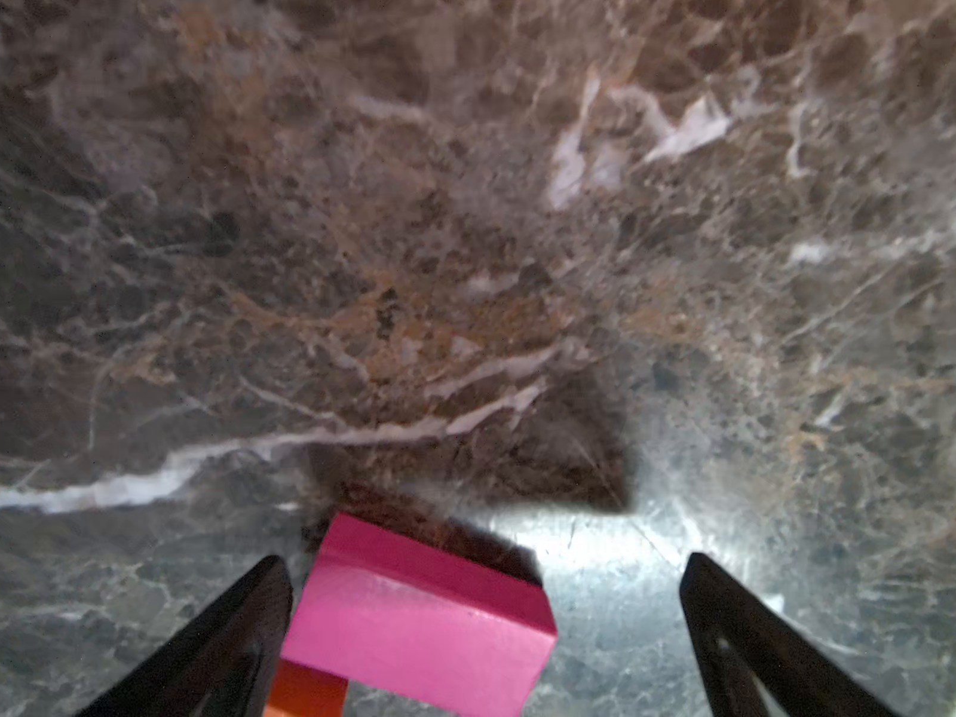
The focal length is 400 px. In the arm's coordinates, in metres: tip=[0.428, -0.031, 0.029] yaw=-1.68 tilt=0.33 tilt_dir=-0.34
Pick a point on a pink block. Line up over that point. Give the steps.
Pink block: at (410, 621)
Going straight down, the gripper lands at: (481, 570)
Error right in the picture ~ -0.016 m
Error up in the picture ~ -0.006 m
Picture right, in the arm's axes = (cos(yaw), sin(yaw)) = (cos(-1.68), sin(-1.68)) = (-0.109, -0.994)
Picture up, in the arm's axes = (-sin(yaw), cos(yaw)) = (0.994, -0.109)
Move = error right * picture right + error up * picture up = -0.016 * (-0.109, -0.994) + (-0.006) * (0.994, -0.109) = (-0.004, 0.017) m
Goal = tip + move = (0.428, -0.031) + (-0.004, 0.017) = (0.424, -0.014) m
Length of the move = sqrt((-0.004)**2 + 0.017**2) = 0.017 m
Lined up to begin with (within 0.02 m)? 0.017 < 0.02, so yes
